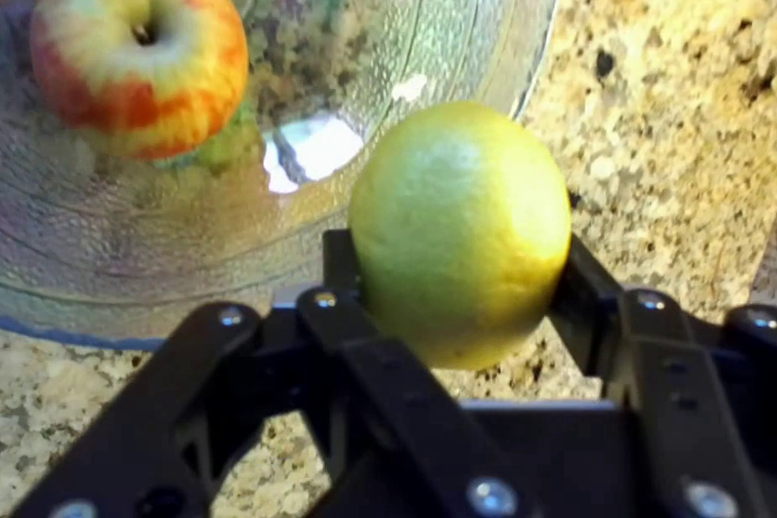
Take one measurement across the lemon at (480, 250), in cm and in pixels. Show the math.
Actual size: about 5.4 cm
Opposite edges: (365, 168), (550, 300)
Size in the image = sqrt((550 - 365)^2 + (300 - 168)^2) = 227 px
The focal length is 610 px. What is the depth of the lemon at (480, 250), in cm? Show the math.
Distance from the camera = focal length * actual size / size in the image = 610 * 5.4 / 227 = 14.5 cm
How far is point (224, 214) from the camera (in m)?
0.30
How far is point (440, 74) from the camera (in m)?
0.30
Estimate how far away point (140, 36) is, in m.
0.23
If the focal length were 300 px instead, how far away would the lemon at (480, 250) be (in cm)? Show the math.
Distance from the camera = focal length * actual size / size in the image = 300 * 5.4 / 227 = 7.1 cm
